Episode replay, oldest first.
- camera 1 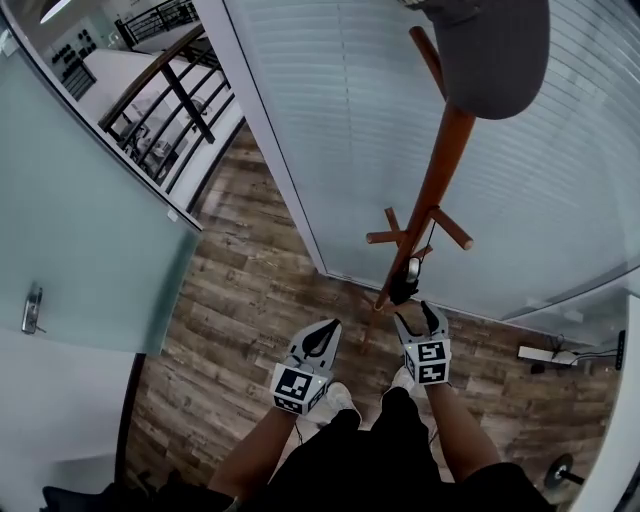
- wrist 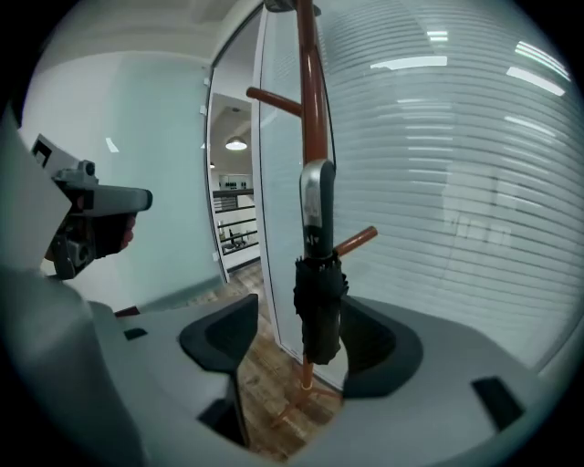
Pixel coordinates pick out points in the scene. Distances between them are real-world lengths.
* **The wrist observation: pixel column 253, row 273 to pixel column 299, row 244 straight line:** 146cm
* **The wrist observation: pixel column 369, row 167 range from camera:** 24cm
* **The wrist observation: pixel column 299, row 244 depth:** 42cm
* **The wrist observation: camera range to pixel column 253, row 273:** 168cm
